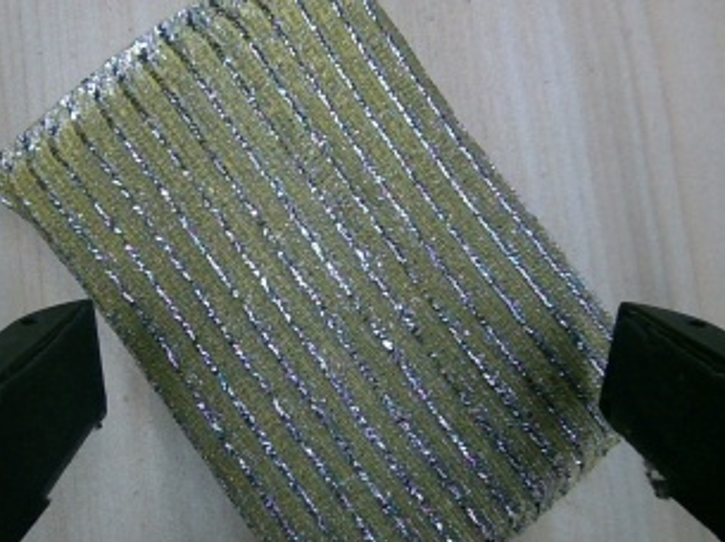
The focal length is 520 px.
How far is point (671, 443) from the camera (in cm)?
7.4
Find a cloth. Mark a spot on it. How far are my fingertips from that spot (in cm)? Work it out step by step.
Where the fingertips would meet: pixel (346, 315), depth: about 11.2 cm
Cloth: pixel (357, 317), depth: about 10.0 cm
Forward = object depth - fingertip depth = 10.0 - 11.2 = -1.2 cm
Right of the fingertips: about 0.1 cm
Down from the fingertips: about 0.0 cm
Distance = sqrt(forward^2 + right^2 + down^2) = sqrt((-1.2)^2 + 0.1^2 + 0.0^2) = 1.2 cm
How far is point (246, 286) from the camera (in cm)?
10.0
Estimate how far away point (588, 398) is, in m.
0.099
